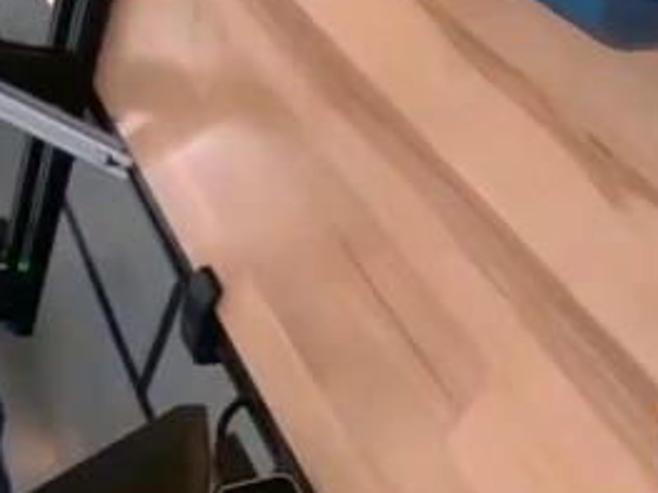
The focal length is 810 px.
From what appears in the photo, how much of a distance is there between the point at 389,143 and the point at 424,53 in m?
0.042

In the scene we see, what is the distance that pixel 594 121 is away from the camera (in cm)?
27.7

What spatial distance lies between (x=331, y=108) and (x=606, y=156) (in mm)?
163

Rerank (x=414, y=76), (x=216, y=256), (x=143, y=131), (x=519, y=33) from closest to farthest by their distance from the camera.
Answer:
(x=519, y=33) → (x=414, y=76) → (x=216, y=256) → (x=143, y=131)

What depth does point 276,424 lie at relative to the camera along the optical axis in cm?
44.0

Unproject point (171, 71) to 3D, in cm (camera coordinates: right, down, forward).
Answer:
(-10.4, -11.5, 54.8)

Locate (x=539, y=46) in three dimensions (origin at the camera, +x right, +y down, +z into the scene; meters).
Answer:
(0.077, -0.072, 0.297)

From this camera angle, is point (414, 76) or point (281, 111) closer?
point (414, 76)

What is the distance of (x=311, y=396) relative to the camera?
1.356ft

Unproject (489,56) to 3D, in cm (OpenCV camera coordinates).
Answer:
(6.2, -7.3, 31.6)

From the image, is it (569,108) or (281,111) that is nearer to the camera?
(569,108)

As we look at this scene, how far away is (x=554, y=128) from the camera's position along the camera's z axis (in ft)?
0.953

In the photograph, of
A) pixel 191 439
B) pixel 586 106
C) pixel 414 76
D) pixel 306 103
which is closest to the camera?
pixel 191 439

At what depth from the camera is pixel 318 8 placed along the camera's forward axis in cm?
41.0

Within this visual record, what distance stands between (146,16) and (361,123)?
26.8 centimetres

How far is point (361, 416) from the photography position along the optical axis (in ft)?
1.240

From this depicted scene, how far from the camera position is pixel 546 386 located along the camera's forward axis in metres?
0.290

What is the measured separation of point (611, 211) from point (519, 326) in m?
0.057

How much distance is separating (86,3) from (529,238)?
454mm

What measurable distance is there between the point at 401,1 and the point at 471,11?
0.046 m

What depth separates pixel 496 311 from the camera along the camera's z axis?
31.1 centimetres

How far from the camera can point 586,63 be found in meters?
0.279

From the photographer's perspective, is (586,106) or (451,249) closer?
(586,106)
